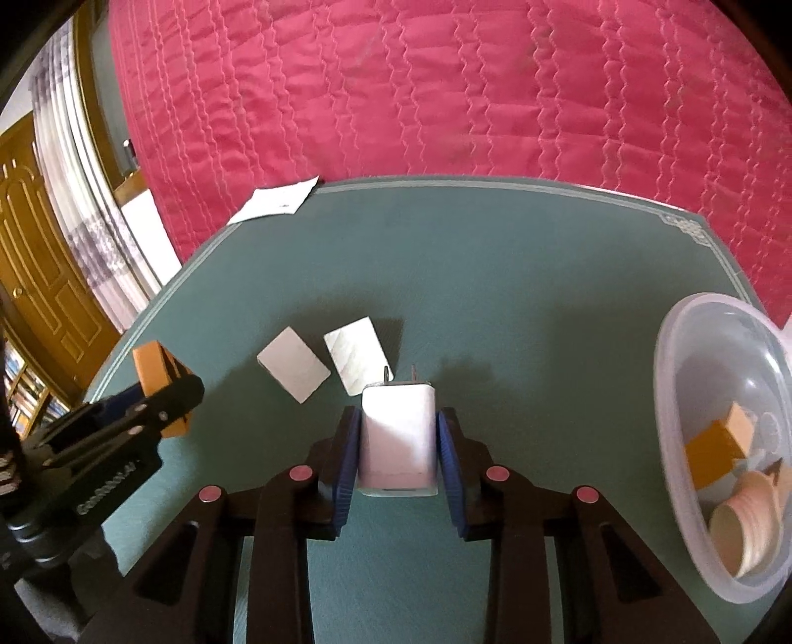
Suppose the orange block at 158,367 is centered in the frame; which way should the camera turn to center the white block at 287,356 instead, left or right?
right
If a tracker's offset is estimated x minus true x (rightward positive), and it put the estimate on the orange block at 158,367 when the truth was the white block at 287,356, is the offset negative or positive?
negative
